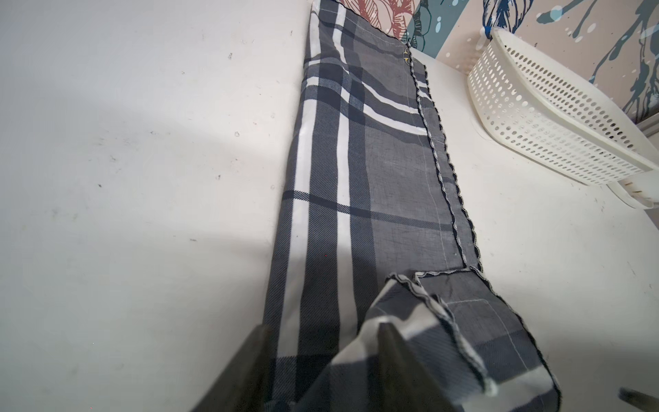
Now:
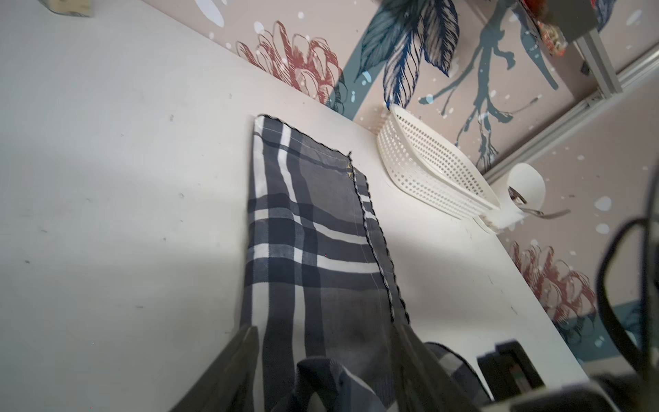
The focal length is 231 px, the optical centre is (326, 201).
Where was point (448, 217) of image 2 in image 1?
[566, 180]
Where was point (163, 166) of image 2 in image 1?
[222, 102]
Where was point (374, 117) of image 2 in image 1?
[466, 51]
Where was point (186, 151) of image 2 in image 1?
[245, 88]
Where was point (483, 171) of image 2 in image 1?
[635, 119]
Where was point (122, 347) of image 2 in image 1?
[177, 272]
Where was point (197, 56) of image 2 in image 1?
out of view
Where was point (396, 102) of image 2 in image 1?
[501, 25]
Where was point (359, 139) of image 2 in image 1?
[443, 80]
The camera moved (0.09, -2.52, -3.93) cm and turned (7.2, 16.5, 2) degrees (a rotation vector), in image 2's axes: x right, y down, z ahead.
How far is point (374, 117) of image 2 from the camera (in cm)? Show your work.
Same point in image 1: (466, 51)
Lens distortion: small, but non-square pixels can throw off triangulation
Depth by eye ≈ 62.3 cm
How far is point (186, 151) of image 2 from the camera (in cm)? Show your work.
Same point in image 1: (245, 88)
Lens distortion: small, but non-square pixels can throw off triangulation
Depth by eye ≈ 26.1 cm
